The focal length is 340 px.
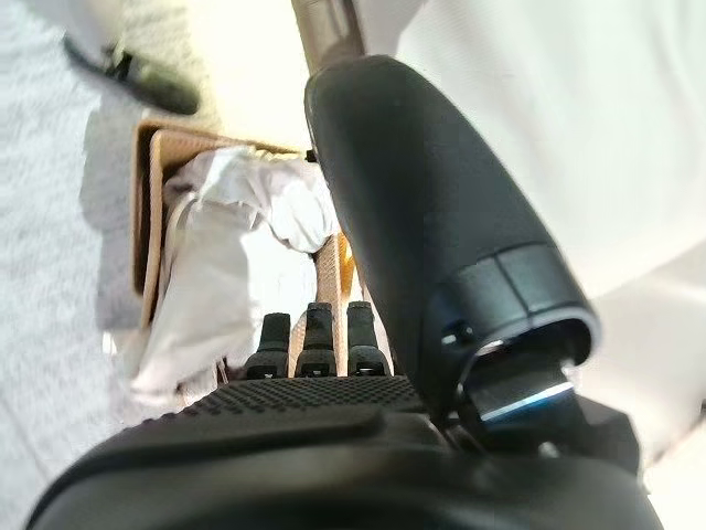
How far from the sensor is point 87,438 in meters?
0.893

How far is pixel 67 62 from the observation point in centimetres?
65.3

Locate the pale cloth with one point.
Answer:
(226, 237)

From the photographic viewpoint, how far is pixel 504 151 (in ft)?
1.545

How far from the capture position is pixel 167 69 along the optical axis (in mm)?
735

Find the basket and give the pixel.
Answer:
(146,211)
